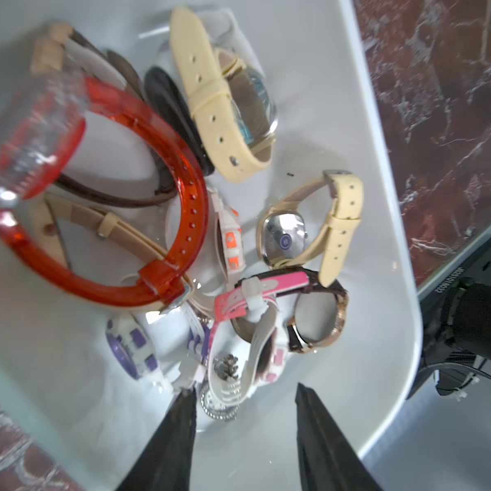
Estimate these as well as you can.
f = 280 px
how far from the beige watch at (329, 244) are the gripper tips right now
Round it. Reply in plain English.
The beige watch at (329, 244) is 3 in away.

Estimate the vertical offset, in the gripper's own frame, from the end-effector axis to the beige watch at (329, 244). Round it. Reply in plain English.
It's 1 in up in the gripper's frame.

